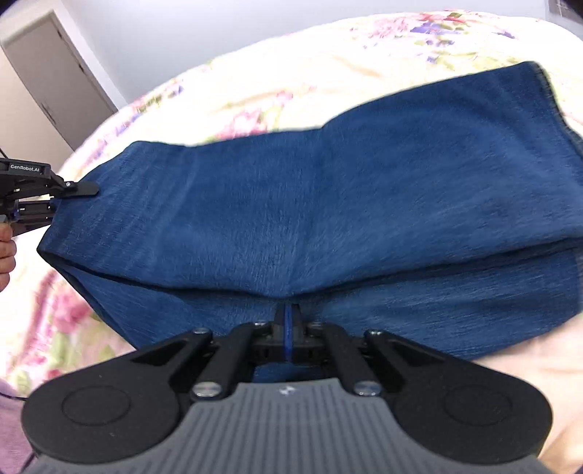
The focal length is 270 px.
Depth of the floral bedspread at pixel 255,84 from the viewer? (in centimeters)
40.9
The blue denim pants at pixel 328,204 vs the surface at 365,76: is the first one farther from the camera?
No
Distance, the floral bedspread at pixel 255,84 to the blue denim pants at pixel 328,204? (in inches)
13.4
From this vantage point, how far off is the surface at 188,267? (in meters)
0.194
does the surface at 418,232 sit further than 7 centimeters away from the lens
Yes
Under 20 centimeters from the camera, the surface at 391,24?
No
